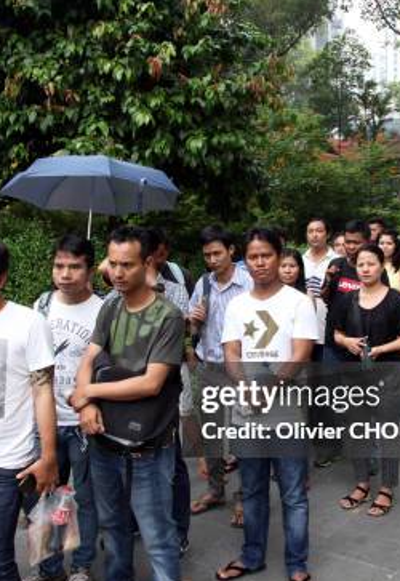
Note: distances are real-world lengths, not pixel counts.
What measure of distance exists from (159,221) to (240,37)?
280cm

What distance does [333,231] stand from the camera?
13.1 meters

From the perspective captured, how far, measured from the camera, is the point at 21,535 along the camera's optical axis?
415 centimetres

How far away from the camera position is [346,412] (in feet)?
15.0

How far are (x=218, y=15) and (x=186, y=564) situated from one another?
6.12 m

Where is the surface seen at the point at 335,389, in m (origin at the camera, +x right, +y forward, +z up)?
(0.94, 4.55, -0.68)

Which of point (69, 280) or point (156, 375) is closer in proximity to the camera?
point (156, 375)

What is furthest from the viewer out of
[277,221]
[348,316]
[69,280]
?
[277,221]

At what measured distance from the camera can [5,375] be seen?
2.76m

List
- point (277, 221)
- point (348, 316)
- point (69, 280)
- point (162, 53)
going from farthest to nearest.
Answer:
point (277, 221) > point (162, 53) > point (348, 316) > point (69, 280)

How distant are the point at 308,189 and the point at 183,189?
18.0 ft

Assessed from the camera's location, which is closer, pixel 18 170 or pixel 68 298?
pixel 68 298

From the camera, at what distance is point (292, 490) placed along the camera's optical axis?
3341 mm

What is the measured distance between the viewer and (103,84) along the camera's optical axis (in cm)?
725

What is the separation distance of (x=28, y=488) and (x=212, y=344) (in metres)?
1.67

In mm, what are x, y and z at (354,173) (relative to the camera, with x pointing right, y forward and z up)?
(3302, 13755, 2498)

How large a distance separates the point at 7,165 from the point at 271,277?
17.2ft

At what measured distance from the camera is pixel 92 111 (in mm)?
7156

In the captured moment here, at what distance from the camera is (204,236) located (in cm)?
417

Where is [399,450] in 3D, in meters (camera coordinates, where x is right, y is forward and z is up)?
(1.35, 4.44, -1.08)

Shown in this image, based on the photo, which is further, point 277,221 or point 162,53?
point 277,221

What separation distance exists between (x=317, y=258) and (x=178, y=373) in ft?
9.58

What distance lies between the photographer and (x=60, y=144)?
7610 millimetres
